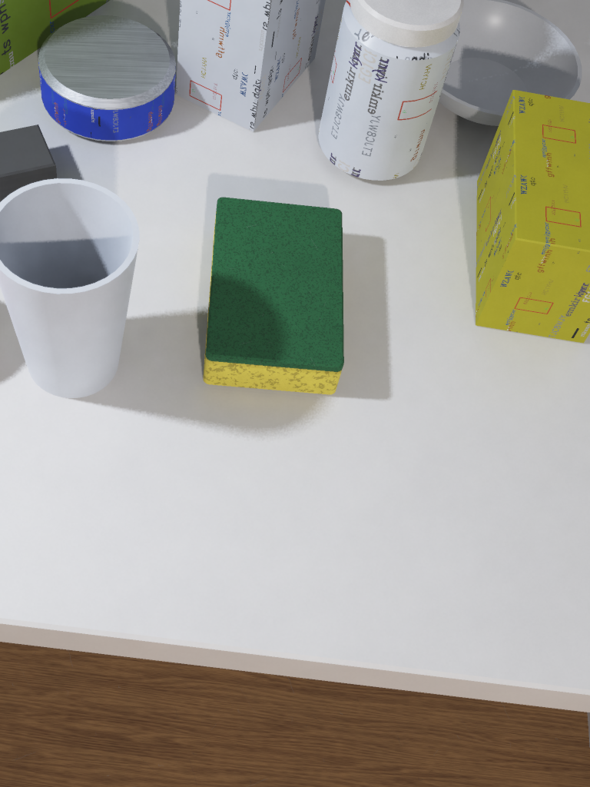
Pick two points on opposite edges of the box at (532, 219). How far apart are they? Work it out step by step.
True size ≈ 14.2 cm
Edge pixels: (532, 93), (532, 334)
Size in pixels = 334 - 93 = 241 px
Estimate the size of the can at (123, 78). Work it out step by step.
True size ≈ 8.2 cm
Edge pixels: (40, 78), (174, 78)
Size in pixels = 174 - 40 = 134 px
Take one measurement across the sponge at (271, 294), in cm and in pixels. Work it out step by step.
True size ≈ 7.3 cm
Edge pixels: (210, 290), (342, 300)
Size in pixels = √((342 - 210)² + (300 - 290)²) = 132 px
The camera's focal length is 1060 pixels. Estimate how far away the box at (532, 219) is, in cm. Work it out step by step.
Depth = focal length × true size / size in pixels = 1060 × 14.2 / 241 = 62.5 cm
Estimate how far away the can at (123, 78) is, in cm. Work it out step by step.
Depth = focal length × true size / size in pixels = 1060 × 8.2 / 134 = 64.9 cm
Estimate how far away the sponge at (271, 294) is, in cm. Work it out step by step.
Depth = focal length × true size / size in pixels = 1060 × 7.3 / 132 = 58.6 cm
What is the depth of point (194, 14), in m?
0.642
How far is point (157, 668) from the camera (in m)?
1.153
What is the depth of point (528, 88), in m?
0.745
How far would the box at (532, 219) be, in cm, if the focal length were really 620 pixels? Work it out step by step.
Depth = focal length × true size / size in pixels = 620 × 14.2 / 241 = 36.5 cm
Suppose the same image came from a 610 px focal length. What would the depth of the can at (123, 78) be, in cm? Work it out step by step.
Depth = focal length × true size / size in pixels = 610 × 8.2 / 134 = 37.3 cm
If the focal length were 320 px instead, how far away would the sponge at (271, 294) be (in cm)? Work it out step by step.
Depth = focal length × true size / size in pixels = 320 × 7.3 / 132 = 17.7 cm
